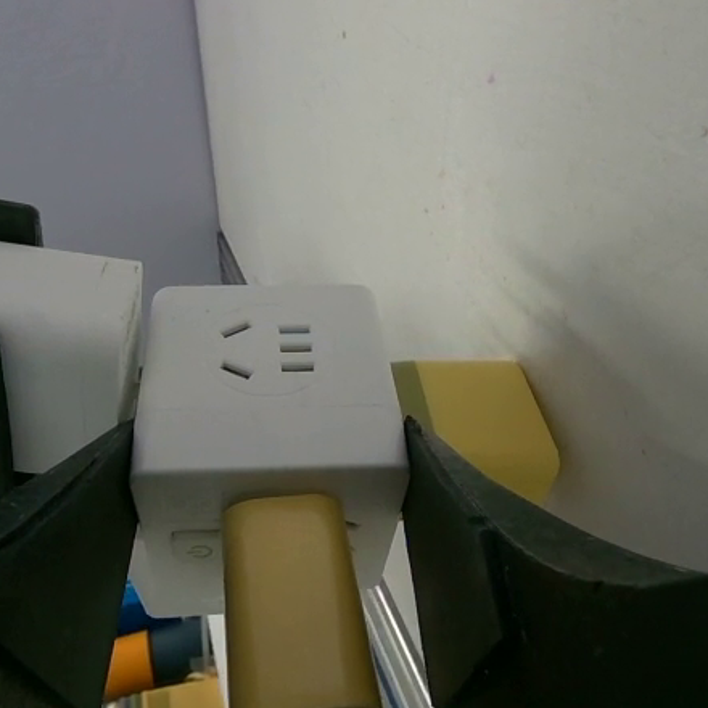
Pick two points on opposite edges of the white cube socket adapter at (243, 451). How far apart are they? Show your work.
Real size ≈ 5.6 cm
Opposite edges: (134, 451), (404, 451)
Apparent size = 404 − 134 = 270 px
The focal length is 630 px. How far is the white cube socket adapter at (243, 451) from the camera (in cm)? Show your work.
Depth = focal length × real size / apparent size = 630 × 5.6 / 270 = 13.1 cm
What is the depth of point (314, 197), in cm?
36.4
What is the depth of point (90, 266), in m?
0.140
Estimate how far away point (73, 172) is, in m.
0.751
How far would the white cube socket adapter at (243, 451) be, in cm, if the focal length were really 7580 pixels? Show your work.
Depth = focal length × real size / apparent size = 7580 × 5.6 / 270 = 157.2 cm
